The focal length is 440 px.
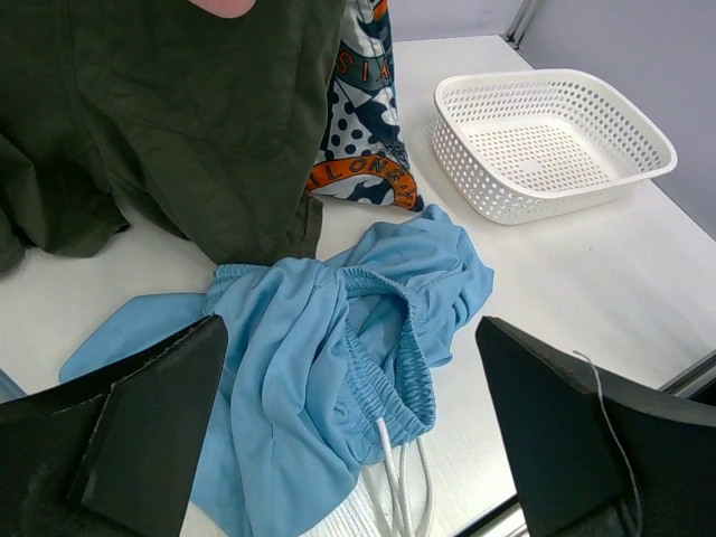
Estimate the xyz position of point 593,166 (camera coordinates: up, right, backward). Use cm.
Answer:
(17.5, 38.6, -71.3)

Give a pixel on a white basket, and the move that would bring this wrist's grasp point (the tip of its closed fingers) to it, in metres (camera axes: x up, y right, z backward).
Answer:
(548, 135), offset (0.251, 0.323, -0.586)

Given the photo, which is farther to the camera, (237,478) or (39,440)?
(237,478)

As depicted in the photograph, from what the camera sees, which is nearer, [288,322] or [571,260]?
[288,322]

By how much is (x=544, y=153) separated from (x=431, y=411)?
0.52m

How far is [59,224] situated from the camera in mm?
424

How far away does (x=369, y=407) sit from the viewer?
367 millimetres

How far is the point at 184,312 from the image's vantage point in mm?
420

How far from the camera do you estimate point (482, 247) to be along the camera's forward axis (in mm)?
563

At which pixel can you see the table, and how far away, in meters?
[581,280], 0.571 meters

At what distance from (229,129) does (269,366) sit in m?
0.19

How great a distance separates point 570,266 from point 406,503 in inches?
15.39

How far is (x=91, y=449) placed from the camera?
7.4cm

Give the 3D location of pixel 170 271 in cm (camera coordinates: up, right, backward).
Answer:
(0.1, -19.6, -45.0)

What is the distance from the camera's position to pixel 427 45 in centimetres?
83.5

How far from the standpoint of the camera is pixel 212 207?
399 millimetres

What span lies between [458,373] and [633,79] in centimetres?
69.3

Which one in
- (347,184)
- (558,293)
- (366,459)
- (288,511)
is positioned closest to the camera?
(288,511)

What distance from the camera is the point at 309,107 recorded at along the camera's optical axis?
347mm
